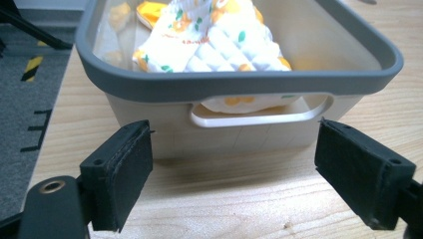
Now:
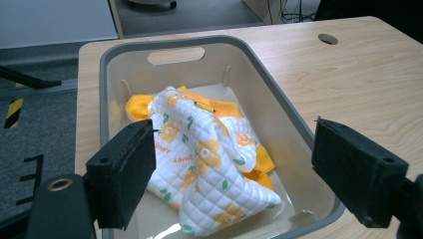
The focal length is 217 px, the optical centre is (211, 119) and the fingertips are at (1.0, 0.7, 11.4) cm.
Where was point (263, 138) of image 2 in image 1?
[287, 53]
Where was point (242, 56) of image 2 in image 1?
out of view
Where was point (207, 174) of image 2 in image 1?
[220, 23]
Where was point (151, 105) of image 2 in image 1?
[164, 9]
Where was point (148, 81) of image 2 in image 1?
out of view
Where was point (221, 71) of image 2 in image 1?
out of view
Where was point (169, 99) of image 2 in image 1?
out of view
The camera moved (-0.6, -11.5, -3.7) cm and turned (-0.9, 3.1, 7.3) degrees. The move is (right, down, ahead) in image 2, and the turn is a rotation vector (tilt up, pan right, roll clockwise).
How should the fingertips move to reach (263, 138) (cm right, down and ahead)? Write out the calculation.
In image 1: (287, 53)
Lens distortion: small
Without the rotation = (287, 53) rotated by (0.9, -3.1, -7.3) degrees = (265, 42)
Parallax in y = 42 - 138 = -96 px
Pixels from centre = 42 - 119 = -77 px
Depth = (focal length × move down - pixels from centre × move ahead) / parallax = (217 × (-11.5) - (-77) × (-3.7)) / (-96) = (-2495.5 - 284.9) / (-96) = -2780.4 / (-96) = 29.0 cm
Right of the camera = (x - centre x) × depth / focal length = (263 - 211) × 29.0 / 217 = 6.9 cm
Down from the camera = (y - centre y) × depth / focal length = (138 - 119) × 29.0 / 217 = 2.5 cm
Offset = (right, down, depth) - fingertips = (6.9, 2.5, 29.0) - (1.0, 0.7, 11.4) = (5.9, 1.8, 17.6) cm
Between the fingers? no
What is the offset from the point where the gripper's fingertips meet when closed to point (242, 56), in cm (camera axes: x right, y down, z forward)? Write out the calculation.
In image 1: out of view, so can't triangulate
Depth by eye ≈ 31.4 cm
Right of the camera = (x - centre x) × depth / focal length = (242 - 211) × 31.4 / 217 = 4.5 cm
Down from the camera = (y - centre y) × depth / focal length = (56 - 119) × 31.4 / 217 = -9.1 cm
Offset = (right, down, depth) - fingertips = (4.5, -9.1, 31.4) - (1.0, 0.7, 11.4) = (3.5, -9.8, 20.0) cm
Between the fingers? no
